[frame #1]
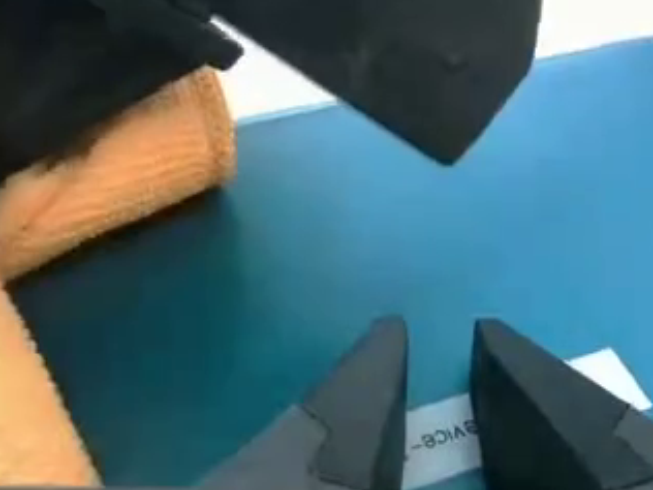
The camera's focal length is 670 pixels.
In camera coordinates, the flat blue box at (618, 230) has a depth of 4.9 in.
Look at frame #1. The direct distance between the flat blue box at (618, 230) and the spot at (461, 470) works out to 2.3 in.
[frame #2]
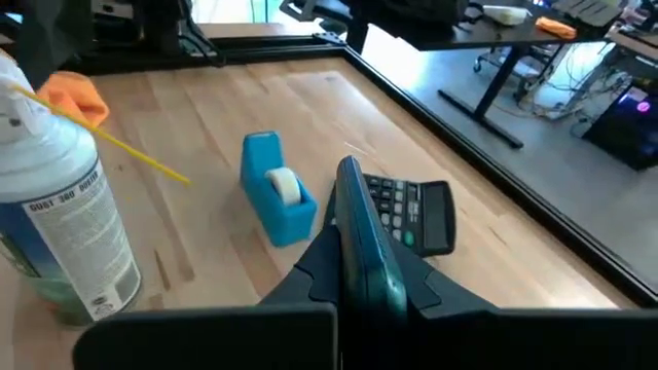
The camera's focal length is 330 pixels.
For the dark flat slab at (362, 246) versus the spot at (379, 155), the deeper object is the spot at (379, 155).
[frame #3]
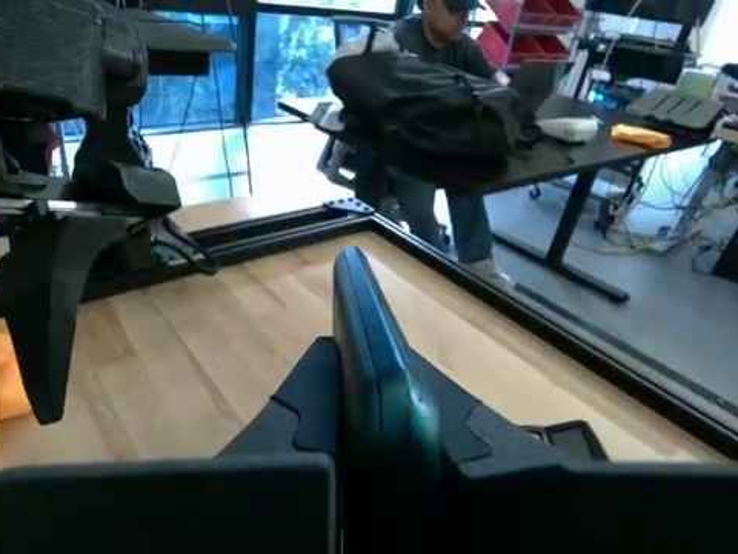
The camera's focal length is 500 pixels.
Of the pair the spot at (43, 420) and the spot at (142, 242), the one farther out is the spot at (142, 242).
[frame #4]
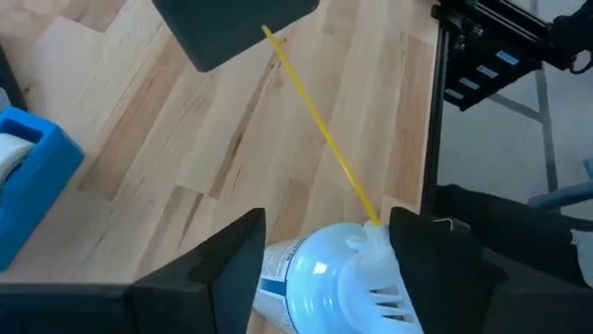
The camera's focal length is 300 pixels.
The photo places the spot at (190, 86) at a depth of 11.8 in.
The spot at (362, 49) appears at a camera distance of 14.5 in.
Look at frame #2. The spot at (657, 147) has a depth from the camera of 95.2 in.
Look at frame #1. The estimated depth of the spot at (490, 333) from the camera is 3.8 in.
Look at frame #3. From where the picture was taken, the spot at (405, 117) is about 48.6 in away.
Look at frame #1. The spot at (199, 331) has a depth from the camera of 4.6 in.
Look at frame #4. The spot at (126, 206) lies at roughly 10.2 in from the camera.
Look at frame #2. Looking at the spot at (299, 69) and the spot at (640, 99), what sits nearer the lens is the spot at (299, 69).
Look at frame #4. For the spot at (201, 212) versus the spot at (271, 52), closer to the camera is the spot at (201, 212).
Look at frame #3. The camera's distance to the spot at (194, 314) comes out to 21.4 in.
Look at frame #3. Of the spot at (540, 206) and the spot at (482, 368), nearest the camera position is the spot at (482, 368).
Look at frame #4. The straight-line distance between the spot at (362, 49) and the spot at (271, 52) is 4.6 in.
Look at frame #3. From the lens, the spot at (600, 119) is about 75.7 in away.
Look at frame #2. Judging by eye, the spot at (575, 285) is 16.4 in from the camera.
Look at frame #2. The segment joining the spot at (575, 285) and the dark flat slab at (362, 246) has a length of 18.4 in.
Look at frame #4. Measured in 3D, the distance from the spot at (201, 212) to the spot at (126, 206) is 2.5 in.
